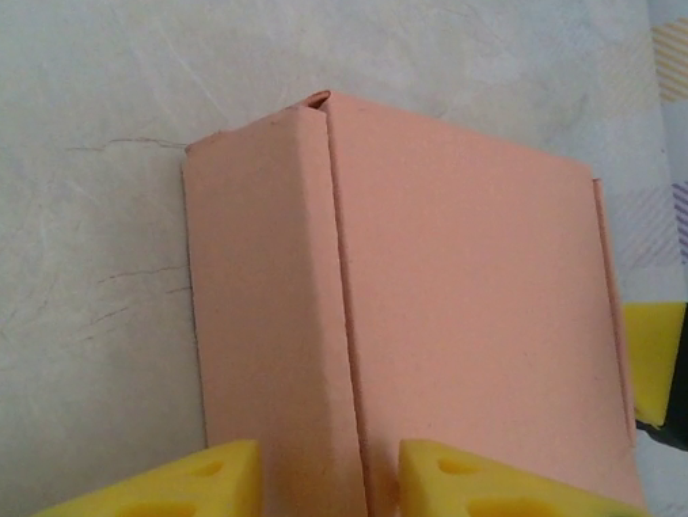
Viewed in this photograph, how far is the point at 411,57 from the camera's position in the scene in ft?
0.634

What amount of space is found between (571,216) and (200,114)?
11.8 centimetres

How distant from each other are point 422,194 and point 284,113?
37mm

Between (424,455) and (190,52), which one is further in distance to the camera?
(190,52)

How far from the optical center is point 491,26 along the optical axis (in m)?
0.250

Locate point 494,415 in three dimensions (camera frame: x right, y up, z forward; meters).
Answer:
(0.035, -0.037, 0.124)

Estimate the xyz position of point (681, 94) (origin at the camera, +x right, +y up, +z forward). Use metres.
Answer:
(0.357, 0.173, 0.573)

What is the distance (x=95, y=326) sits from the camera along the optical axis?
9.7cm

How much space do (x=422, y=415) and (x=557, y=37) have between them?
0.946 ft

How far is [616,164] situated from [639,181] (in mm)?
63

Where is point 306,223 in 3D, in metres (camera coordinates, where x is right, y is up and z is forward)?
(-0.007, 0.006, 0.094)

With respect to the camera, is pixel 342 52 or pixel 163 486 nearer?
pixel 163 486

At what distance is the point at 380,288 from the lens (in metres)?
0.103

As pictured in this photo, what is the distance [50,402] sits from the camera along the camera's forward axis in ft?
0.295

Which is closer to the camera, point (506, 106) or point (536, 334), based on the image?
point (536, 334)

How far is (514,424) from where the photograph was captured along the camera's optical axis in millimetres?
130

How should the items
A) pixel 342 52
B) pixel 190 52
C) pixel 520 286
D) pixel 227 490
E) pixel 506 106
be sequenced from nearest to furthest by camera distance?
1. pixel 227 490
2. pixel 190 52
3. pixel 520 286
4. pixel 342 52
5. pixel 506 106

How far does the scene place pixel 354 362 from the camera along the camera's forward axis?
97mm

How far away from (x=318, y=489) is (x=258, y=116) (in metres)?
0.089

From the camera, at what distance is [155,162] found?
0.111 m

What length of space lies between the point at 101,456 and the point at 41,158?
0.182ft

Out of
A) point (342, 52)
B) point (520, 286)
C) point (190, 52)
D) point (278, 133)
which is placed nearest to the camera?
point (278, 133)

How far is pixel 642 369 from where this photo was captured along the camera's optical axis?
236mm
